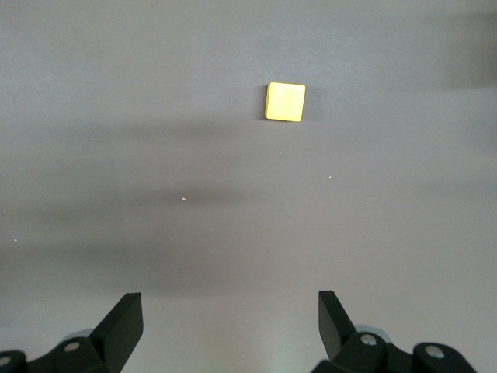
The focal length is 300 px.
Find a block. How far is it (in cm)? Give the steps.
Location: (285, 102)
Edge pixels: (265, 100), (304, 104)
Span in pixels = sqrt((304 - 265)^2 + (104 - 100)^2) = 39 px
Physical span ≈ 5.4 cm
Distance = focal length * physical span / span in pixels = 300 * 5.4 / 39 = 41.5 cm
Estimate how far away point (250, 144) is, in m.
0.479
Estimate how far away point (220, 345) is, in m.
0.592
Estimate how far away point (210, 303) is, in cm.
56.4
